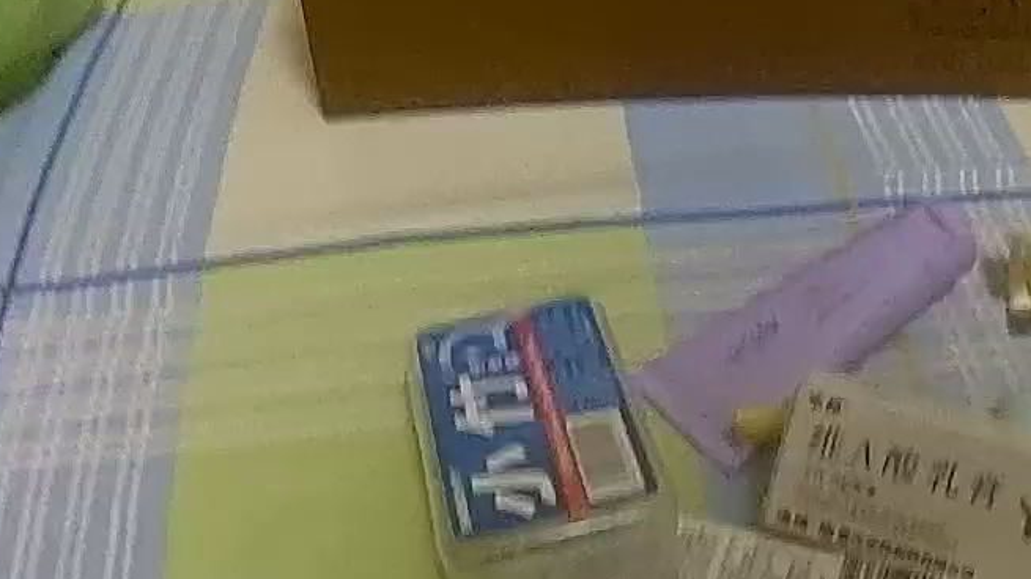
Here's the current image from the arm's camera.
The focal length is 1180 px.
When the blue label is moved to the purple tube, does it go right or left in the photo?
=> Right.
The blue label is the goal: which vertical direction on screen gets the purple tube there?
=> Down.
Check this for me: is the blue label wider than 2.9 centimetres? True or false?
=> True.
